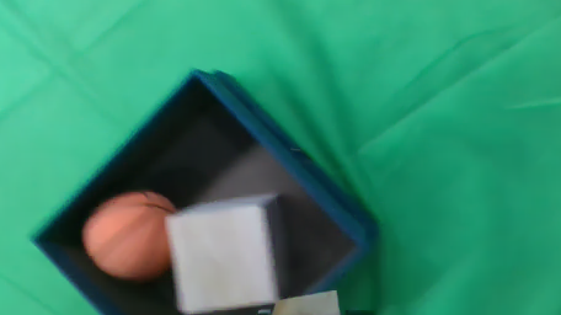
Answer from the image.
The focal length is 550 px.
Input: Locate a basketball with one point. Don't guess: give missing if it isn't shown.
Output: (x=124, y=236)
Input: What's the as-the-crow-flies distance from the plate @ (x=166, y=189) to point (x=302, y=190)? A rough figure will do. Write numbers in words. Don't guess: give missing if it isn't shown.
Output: missing
